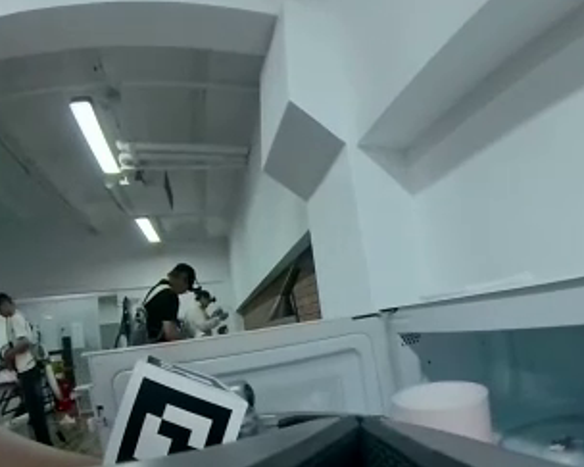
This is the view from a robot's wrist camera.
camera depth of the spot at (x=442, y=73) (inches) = 21
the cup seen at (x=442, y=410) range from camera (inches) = 6
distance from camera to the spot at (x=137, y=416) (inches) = 5
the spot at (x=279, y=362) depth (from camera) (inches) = 12
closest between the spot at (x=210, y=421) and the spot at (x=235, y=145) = spot at (x=210, y=421)
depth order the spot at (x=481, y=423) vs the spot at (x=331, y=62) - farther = spot at (x=331, y=62)
